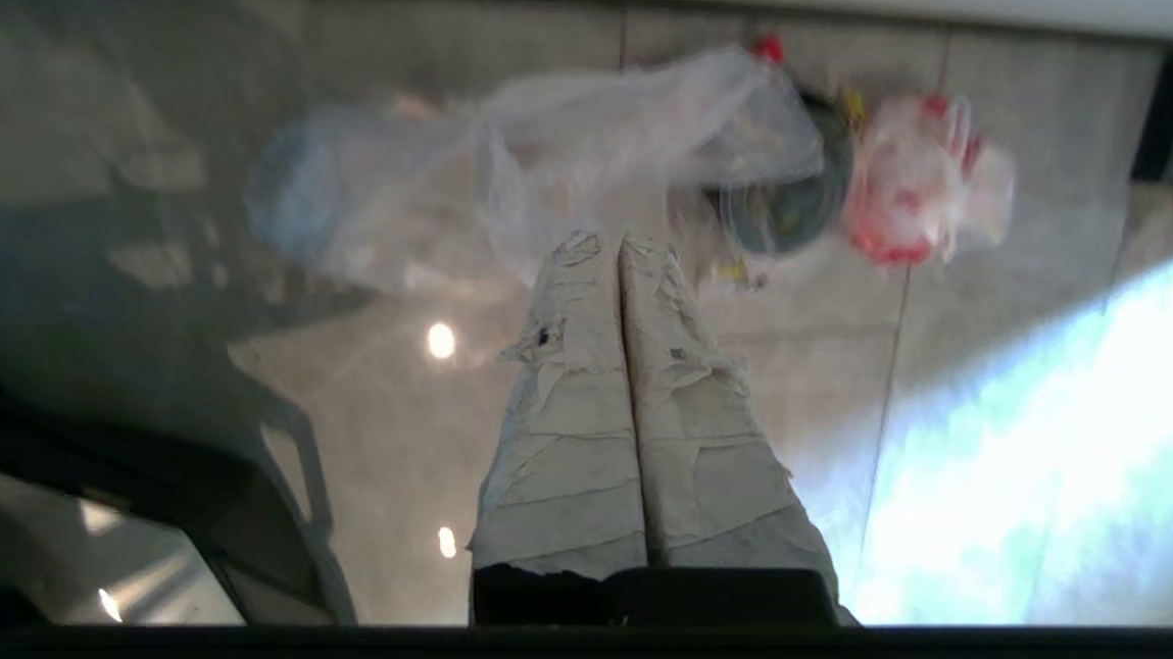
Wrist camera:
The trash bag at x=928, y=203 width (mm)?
183 mm

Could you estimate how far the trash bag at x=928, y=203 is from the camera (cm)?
71.2 cm

